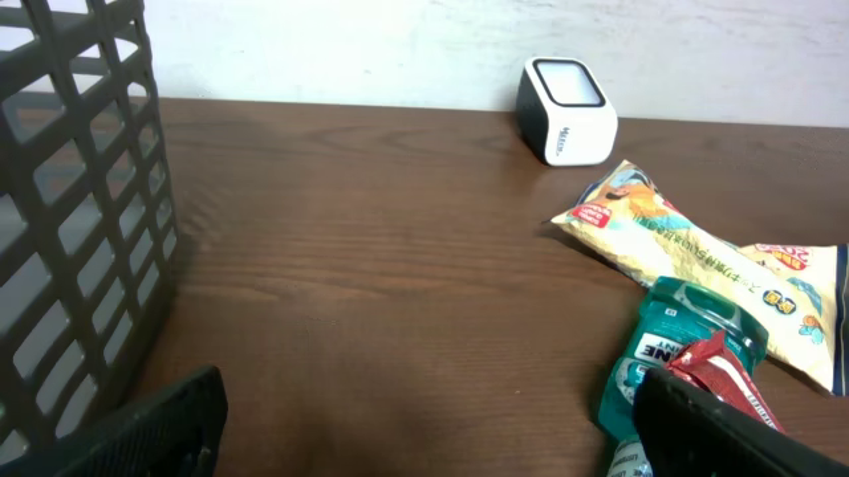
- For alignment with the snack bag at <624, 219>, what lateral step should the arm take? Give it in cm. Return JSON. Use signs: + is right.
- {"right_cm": 15.6}
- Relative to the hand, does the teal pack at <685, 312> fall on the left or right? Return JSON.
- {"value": "right"}
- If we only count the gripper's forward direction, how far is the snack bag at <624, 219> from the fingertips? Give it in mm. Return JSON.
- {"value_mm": 241}
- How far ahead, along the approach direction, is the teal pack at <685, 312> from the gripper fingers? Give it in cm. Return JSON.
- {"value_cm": 15.8}
